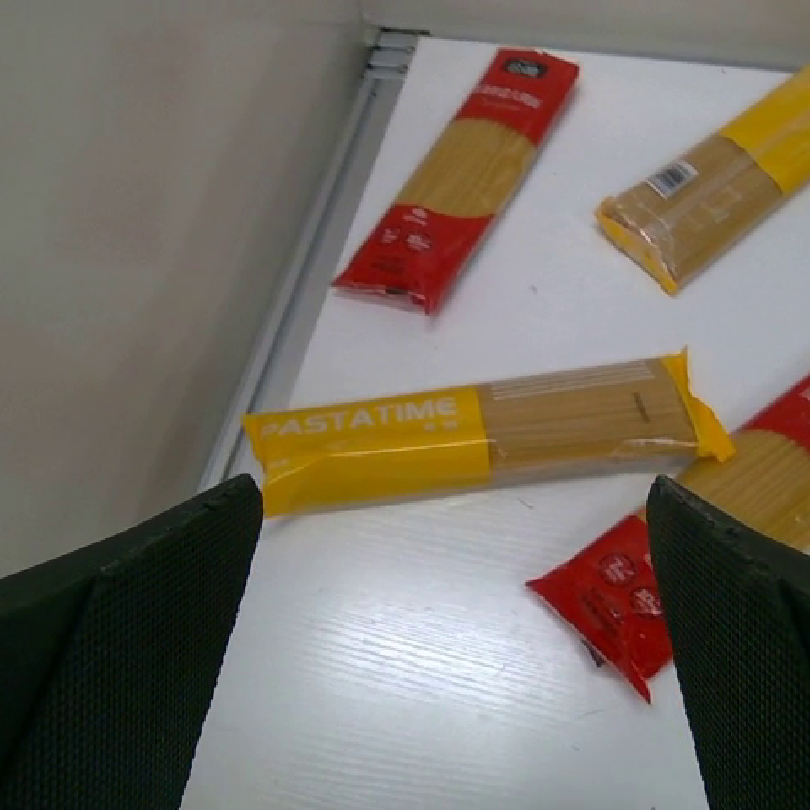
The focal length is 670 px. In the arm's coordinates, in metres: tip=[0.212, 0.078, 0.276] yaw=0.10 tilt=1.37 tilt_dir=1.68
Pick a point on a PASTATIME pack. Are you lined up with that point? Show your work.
PASTATIME pack: pixel (476, 432)
Where the gripper would land if it went straight down: (481, 659)
Error right in the image ≈ -0.003 m
Error up in the image ≈ 0.132 m
Image right, in the arm's axes = (cos(yaw), sin(yaw)) = (cos(0.10), sin(0.10)) = (0.995, 0.100)
Image up, in the arm's axes = (-sin(yaw), cos(yaw)) = (-0.100, 0.995)
Move = error right · image right + error up · image up = -0.003 · (0.995, 0.100) + 0.132 · (-0.100, 0.995) = (-0.016, 0.131) m
Target = tip + move = (0.212, 0.078) + (-0.016, 0.131) = (0.196, 0.209) m
Distance to move = √((-0.016)² + 0.131²) = 0.132 m
Lined up (within 0.02 m)? 0.132 ≥ 0.02, so no
